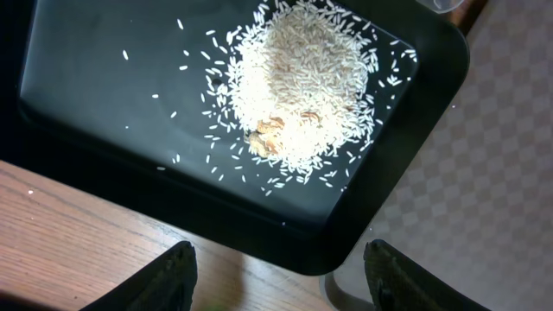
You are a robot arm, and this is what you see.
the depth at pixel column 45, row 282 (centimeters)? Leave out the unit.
25.2

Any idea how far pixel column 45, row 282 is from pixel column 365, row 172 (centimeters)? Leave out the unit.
29.9

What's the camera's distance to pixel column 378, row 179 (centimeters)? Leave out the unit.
20.5

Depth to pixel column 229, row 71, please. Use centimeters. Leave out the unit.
19.5

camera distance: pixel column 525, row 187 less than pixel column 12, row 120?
No.

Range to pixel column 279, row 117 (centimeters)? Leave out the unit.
20.1

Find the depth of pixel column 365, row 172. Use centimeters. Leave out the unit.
21.7

